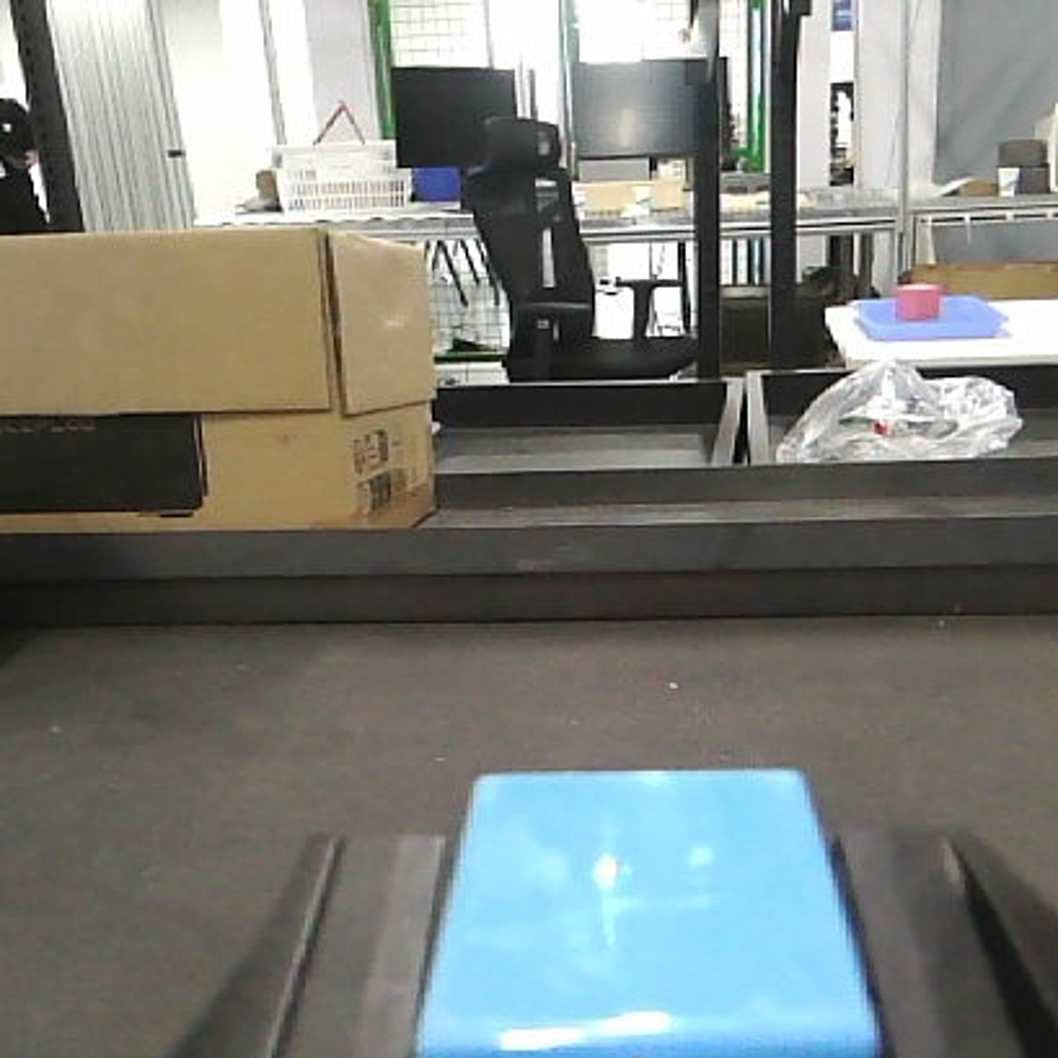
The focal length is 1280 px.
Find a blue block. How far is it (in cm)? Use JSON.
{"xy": [650, 1033], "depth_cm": 8.0}
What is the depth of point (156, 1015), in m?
0.561
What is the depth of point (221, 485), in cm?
95.6
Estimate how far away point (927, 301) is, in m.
2.173
